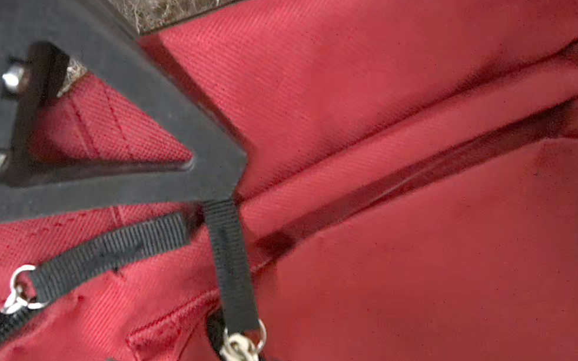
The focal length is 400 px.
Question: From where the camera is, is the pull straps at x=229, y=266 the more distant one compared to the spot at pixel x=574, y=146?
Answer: No

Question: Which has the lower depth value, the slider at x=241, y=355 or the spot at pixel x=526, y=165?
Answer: The slider at x=241, y=355

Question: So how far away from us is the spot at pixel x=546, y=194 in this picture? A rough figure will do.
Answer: 18 cm

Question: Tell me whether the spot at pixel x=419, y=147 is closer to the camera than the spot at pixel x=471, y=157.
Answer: Yes

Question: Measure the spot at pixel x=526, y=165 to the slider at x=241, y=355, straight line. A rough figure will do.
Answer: 13 cm

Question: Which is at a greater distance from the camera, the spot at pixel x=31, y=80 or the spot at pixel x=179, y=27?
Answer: The spot at pixel x=179, y=27

